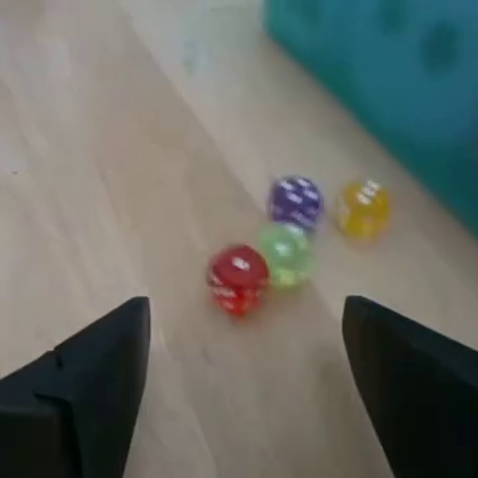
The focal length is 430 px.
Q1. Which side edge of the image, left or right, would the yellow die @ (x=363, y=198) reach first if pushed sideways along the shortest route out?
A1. Right.

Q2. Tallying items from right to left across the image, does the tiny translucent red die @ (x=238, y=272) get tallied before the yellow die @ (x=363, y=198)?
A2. No.

